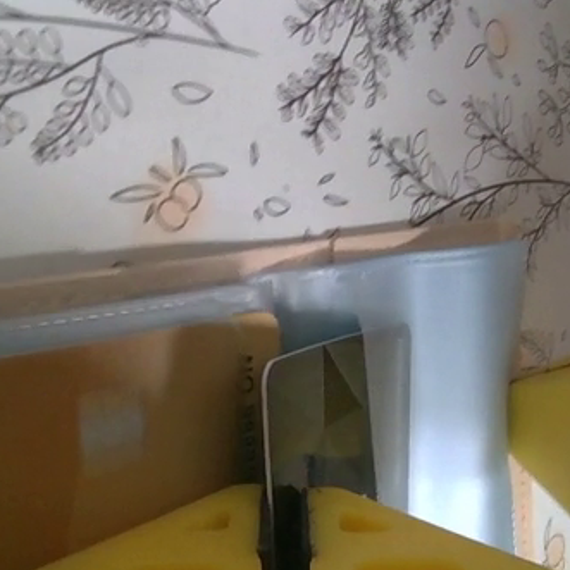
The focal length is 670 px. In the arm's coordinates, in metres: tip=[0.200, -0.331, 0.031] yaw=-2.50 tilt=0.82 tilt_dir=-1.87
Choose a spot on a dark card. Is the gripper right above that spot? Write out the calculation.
Dark card: pixel (319, 407)
Spot straight below the gripper: (213, 489)
Error right in the image ≈ 0.012 m
Error up in the image ≈ 0.013 m
Image right, in the arm's axes = (cos(yaw), sin(yaw)) = (cos(-2.50), sin(-2.50)) = (-0.801, -0.598)
Image up, in the arm's axes = (-sin(yaw), cos(yaw)) = (0.598, -0.801)
Move = error right · image right + error up · image up = 0.012 · (-0.801, -0.598) + 0.013 · (0.598, -0.801) = (-0.002, -0.018) m
New position = tip + move = (0.200, -0.331) + (-0.002, -0.018) = (0.198, -0.349) m
Length of the move = √((-0.002)² + (-0.018)²) = 0.018 m
Lined up (within 0.02 m)? 0.018 < 0.02, so yes
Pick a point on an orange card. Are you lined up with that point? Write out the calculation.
Orange card: pixel (43, 496)
Spot straight below the gripper: (213, 489)
Error right in the image ≈ -0.032 m
Error up in the image ≈ 0.008 m
Image right, in the arm's axes = (cos(yaw), sin(yaw)) = (cos(-2.50), sin(-2.50)) = (-0.801, -0.598)
Image up, in the arm's axes = (-sin(yaw), cos(yaw)) = (0.598, -0.801)
Move = error right · image right + error up · image up = -0.032 · (-0.801, -0.598) + 0.008 · (0.598, -0.801) = (0.030, 0.013) m
New position = tip + move = (0.200, -0.331) + (0.030, 0.013) = (0.230, -0.318) m
Length of the move = √(0.030² + 0.013²) = 0.033 m
Lined up (within 0.02 m)? 0.033 ≥ 0.02, so no
